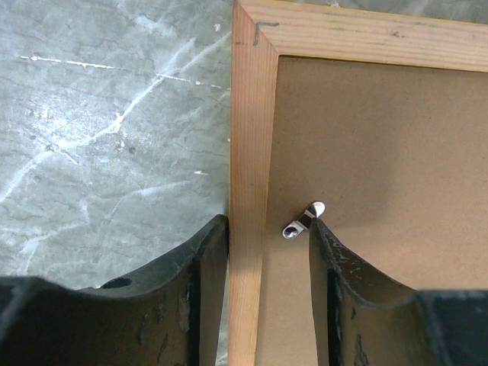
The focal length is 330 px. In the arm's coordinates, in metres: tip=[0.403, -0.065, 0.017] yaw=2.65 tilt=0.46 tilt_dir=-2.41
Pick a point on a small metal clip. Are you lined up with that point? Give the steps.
Small metal clip: pixel (314, 210)
Spot straight below the gripper: (270, 223)
Offset right in the image ≈ 0.020 m
Offset up in the image ≈ 0.006 m
Image right, in the arm's axes = (cos(yaw), sin(yaw)) = (cos(2.65), sin(2.65)) = (-0.882, 0.472)
Image up, in the arm's axes = (-sin(yaw), cos(yaw)) = (-0.472, -0.882)
Move = offset right * image right + offset up * image up = 0.020 * (-0.882, 0.472) + 0.006 * (-0.472, -0.882) = (-0.020, 0.004) m
Goal = tip + move = (0.403, -0.065) + (-0.020, 0.004) = (0.383, -0.061) m
Length of the move = sqrt((-0.020)^2 + 0.004^2) = 0.02040 m
Lined up (within 0.02 m)? 0.02040 >= 0.02, so no
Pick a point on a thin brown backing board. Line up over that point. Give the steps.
Thin brown backing board: pixel (449, 159)
Spot straight below the gripper: (270, 223)
Offset right in the image ≈ 0.081 m
Offset up in the image ≈ 0.027 m
Image right, in the arm's axes = (cos(yaw), sin(yaw)) = (cos(2.65), sin(2.65)) = (-0.882, 0.472)
Image up, in the arm's axes = (-sin(yaw), cos(yaw)) = (-0.472, -0.882)
Move = offset right * image right + offset up * image up = 0.081 * (-0.882, 0.472) + 0.027 * (-0.472, -0.882) = (-0.084, 0.014) m
Goal = tip + move = (0.403, -0.065) + (-0.084, 0.014) = (0.319, -0.051) m
Length of the move = sqrt((-0.084)^2 + 0.014^2) = 0.085 m
Lined up to begin with (within 0.02 m)? 0.085 >= 0.02, so no
